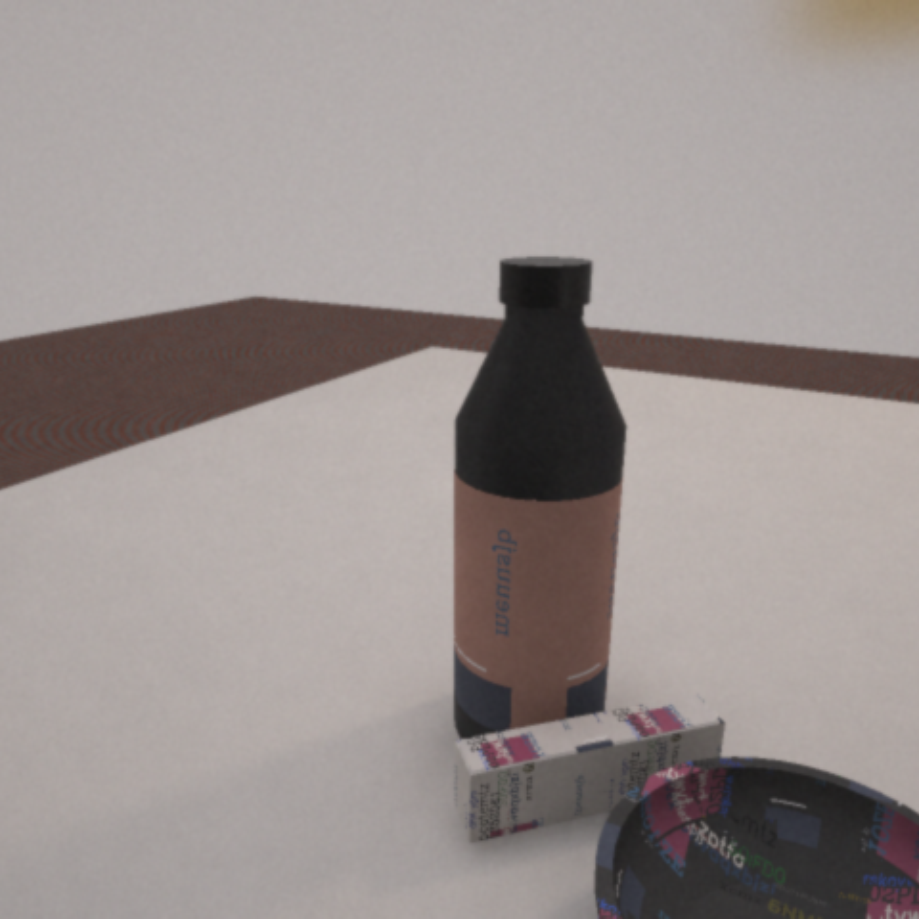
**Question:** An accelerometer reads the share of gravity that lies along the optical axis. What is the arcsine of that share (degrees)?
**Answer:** About 20°

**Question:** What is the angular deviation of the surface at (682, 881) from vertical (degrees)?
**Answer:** About 56°

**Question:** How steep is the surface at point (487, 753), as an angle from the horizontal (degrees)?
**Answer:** About 0°

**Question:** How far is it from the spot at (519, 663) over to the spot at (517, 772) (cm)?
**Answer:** About 3.7 cm

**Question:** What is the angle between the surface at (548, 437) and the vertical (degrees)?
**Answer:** About 25°

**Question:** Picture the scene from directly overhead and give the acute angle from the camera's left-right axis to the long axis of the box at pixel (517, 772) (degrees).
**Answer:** About 17°

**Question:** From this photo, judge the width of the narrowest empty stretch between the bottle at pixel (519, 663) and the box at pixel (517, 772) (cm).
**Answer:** About 0.8 cm

